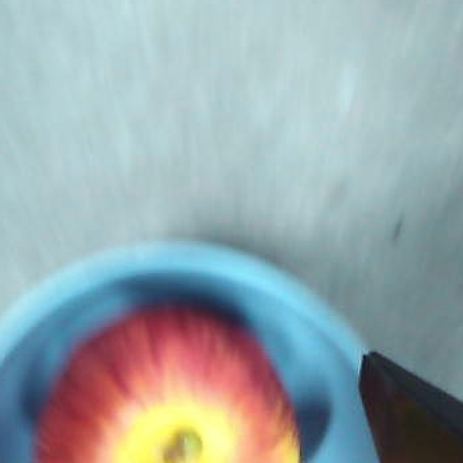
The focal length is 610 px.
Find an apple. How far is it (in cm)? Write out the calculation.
Location: (168, 438)
Opposite edges: (37, 429), (296, 429)
Size in pixels = 296 - 37 = 259 px
Actual size: about 6.6 cm
Distance from the camera = focal length * actual size / size in pixels = 610 * 6.6 / 259 = 15.5 cm
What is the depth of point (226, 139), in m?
0.232
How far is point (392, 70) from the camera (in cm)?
23.4
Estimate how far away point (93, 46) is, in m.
0.243
